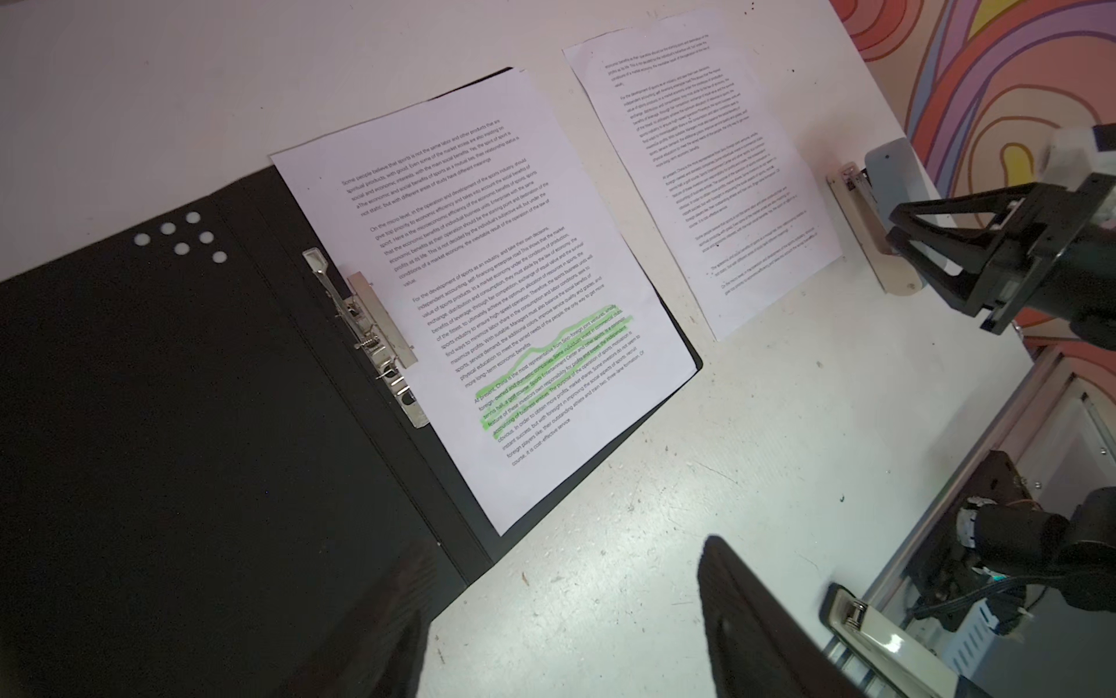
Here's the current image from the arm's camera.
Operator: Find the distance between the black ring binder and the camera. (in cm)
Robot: 23.8
